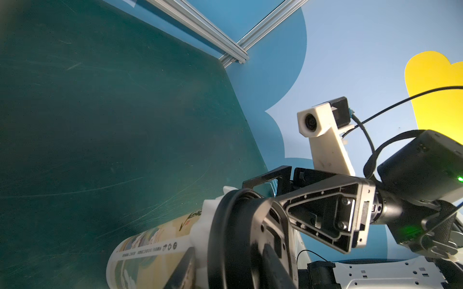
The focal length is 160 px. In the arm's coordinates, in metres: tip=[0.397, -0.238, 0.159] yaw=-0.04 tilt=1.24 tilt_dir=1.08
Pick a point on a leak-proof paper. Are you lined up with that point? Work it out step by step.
Leak-proof paper: at (207, 208)
Going straight down, the gripper lands at: (229, 243)
Error right in the picture: about -0.009 m
Error up in the picture: about 0.019 m
Picture right, in the arm's axes = (cos(yaw), sin(yaw)) = (cos(-0.04), sin(-0.04)) = (0.999, -0.040)
Picture up, in the arm's axes = (-sin(yaw), cos(yaw)) = (0.040, 0.999)
Move = error right * picture right + error up * picture up = -0.009 * (0.999, -0.040) + 0.019 * (0.040, 0.999) = (-0.008, 0.019) m
Target = tip + move = (0.397, -0.238) + (-0.008, 0.019) = (0.389, -0.219) m
Length of the move = sqrt((-0.008)^2 + 0.019^2) = 0.021 m
Lined up (within 0.02 m)? 0.021 >= 0.02, so no
